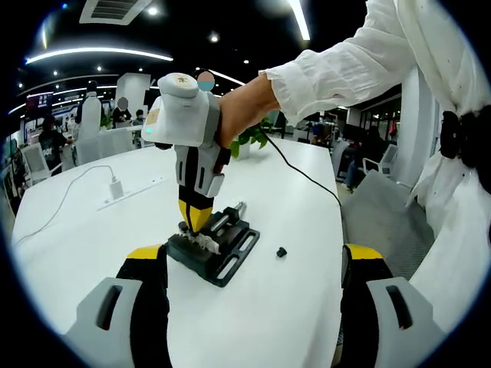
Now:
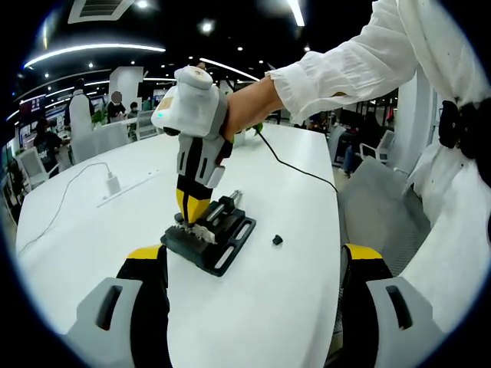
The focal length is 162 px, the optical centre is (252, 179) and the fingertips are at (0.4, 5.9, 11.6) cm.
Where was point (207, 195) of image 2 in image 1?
[208, 205]
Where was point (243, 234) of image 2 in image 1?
[247, 246]
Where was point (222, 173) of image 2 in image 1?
[221, 182]
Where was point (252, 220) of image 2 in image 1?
[256, 232]
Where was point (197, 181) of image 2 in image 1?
[197, 191]
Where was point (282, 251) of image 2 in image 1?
[286, 263]
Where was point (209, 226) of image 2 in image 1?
[213, 236]
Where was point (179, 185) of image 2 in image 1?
[180, 195]
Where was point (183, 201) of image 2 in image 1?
[186, 211]
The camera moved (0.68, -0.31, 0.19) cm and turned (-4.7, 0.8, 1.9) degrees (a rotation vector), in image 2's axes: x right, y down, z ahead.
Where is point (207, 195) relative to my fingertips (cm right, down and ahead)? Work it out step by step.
In image 1: (208, 205)
Lens distortion: small
Corrected for the turn = (208, 205) rotated by (4.7, -0.8, -1.9) degrees = (207, 193)
Shift in y = 193 − 195 = -2 px, too small to triangulate
Depth ≈ 21.3 cm
Right of the camera = (x − centre x) × depth / focal length = (207 − 252) × 21.3 / 162 = -5.9 cm
Down from the camera = (y − centre y) × depth / focal length = (195 − 179) × 21.3 / 162 = 2.1 cm
From the fingertips = (right, down, depth) − fingertips = (-5.9, 2.1, 21.3) − (0.4, 5.9, 11.6) = (-6.3, -3.8, 9.7) cm
Between the fingers? no
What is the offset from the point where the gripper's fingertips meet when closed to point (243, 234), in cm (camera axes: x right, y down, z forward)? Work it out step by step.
In image 1: (247, 246)
Lens distortion: small
Corrected for the turn = (247, 246) rotated by (4.7, -0.8, -1.9) degrees = (247, 231)
Shift in x = 247 − 243 = 4 px, too small to triangulate
Depth ≈ 29.6 cm
Right of the camera ≈ -1.6 cm
Down from the camera ≈ 10.6 cm
From the fingertips = (right, down, depth) − fingertips = (-1.6, 10.6, 29.6) − (0.4, 5.9, 11.6) = (-2.0, 4.7, 18.0) cm
Between the fingers? no
